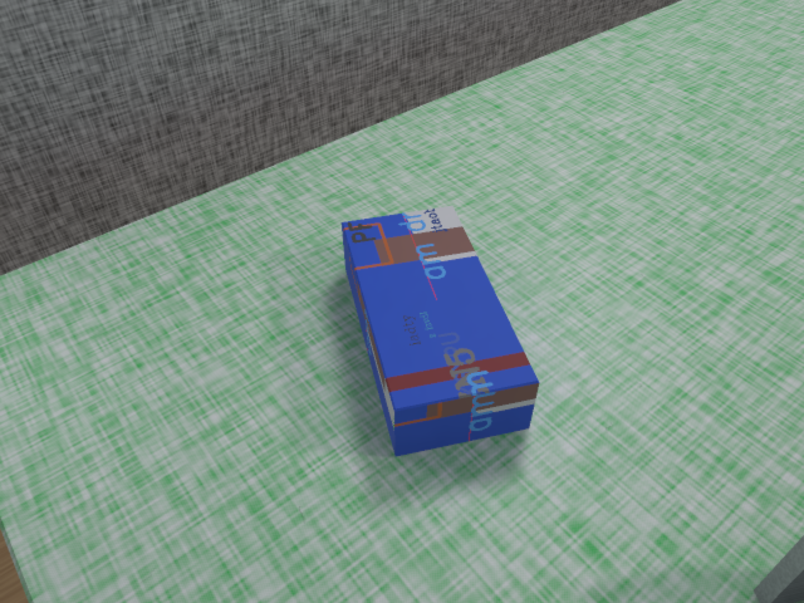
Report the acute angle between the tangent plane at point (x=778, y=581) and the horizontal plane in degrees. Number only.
90
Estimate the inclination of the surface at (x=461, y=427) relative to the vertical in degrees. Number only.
0
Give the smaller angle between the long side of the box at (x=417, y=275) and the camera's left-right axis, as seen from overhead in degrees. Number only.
77
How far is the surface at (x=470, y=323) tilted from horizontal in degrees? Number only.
0
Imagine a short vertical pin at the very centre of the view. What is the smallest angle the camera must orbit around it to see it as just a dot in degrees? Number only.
45
